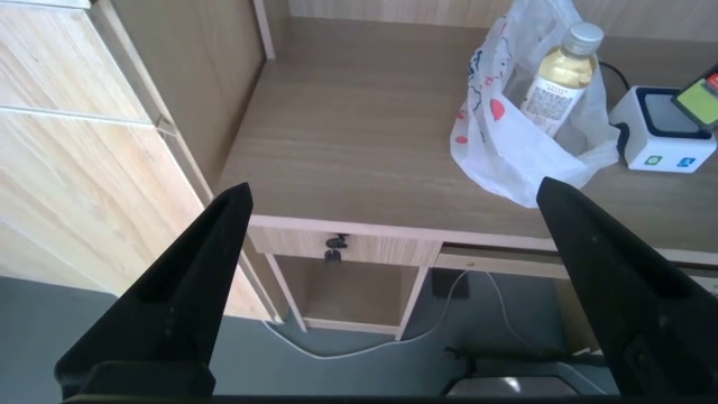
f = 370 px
How far does the camera sit from the bottle near (558, 77) (mm)?
Somewhere near 430mm.
how far the point at (267, 58) from the scanner near (662, 128)
Report lengths in mm.
~594mm
Please determine how far apart the bag near (506, 146) and the point at (440, 230) are. Report lengths in mm.
It's about 128mm.
Looking at this photo, what's the depth of the point at (31, 361) (mm)?
1037mm.
Would the scanner near (662, 128) be more than 200mm from the camera in this shot?
Yes
Is the camera closer to the point at (433, 370) than to the bag near (506, 146)?
No
Please tell me the depth of the point at (267, 58) as seen from the camera. Report lengths in mm.
644mm or so.
Measure the straight-line distance from the bottle near (558, 77) to the point at (19, 194). Report lengths in mm.
Somewhere around 793mm.
